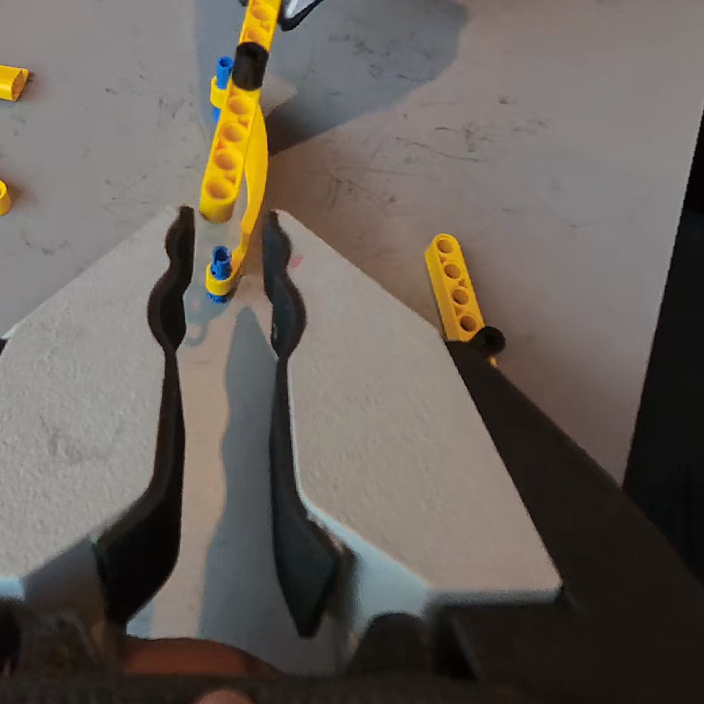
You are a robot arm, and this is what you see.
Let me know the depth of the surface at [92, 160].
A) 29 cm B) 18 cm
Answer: B
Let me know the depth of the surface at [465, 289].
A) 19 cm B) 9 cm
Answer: A
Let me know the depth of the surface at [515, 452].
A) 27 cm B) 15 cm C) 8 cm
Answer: C
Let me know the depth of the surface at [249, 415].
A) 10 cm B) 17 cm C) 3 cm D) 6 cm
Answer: B
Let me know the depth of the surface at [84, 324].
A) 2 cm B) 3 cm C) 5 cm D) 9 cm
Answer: D
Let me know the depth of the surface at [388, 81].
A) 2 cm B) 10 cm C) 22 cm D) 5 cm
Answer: C
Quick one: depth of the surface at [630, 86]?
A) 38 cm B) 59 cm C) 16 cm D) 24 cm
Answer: D
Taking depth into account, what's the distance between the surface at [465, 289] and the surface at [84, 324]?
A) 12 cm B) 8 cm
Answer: A
